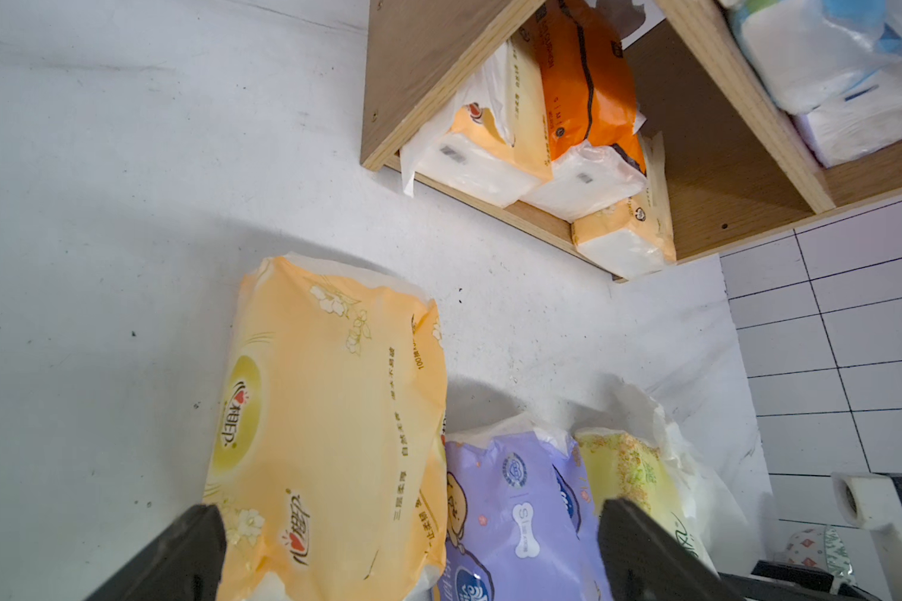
[request] For alignment with the purple pack at (521, 590), is a rightward move of the end effector required?
[reply] yes
[request] For alignment with the yellow flowered pack at (327, 489), is a rightward move of the end effector required?
[reply] no
[request] For the gripper to line up with the purple pack at (521, 590), what vertical move in the gripper's own frame is needed? Use inches.
[reply] down 4 in
